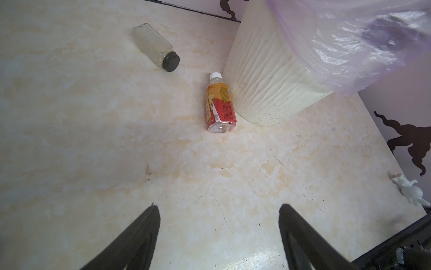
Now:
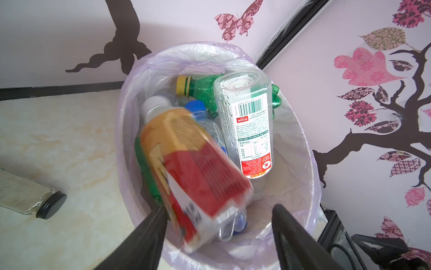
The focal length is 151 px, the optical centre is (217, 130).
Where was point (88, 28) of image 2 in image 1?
out of view
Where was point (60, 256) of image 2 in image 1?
[169, 100]
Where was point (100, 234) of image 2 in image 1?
[195, 100]
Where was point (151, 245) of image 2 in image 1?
on the gripper
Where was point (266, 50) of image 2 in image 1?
hidden
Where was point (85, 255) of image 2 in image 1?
[184, 108]
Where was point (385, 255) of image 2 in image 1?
moved
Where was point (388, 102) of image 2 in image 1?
out of view
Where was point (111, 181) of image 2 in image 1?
[205, 71]
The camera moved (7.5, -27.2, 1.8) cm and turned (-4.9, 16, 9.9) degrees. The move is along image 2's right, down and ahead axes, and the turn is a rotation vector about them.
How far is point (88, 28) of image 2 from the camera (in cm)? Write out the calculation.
In image 1: out of view, so can't triangulate
Estimated depth: about 31.2 cm
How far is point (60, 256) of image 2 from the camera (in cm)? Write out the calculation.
In image 1: (169, 100)
Lens distortion: small, but non-square pixels can throw off triangulation
Estimated depth: about 26.7 cm
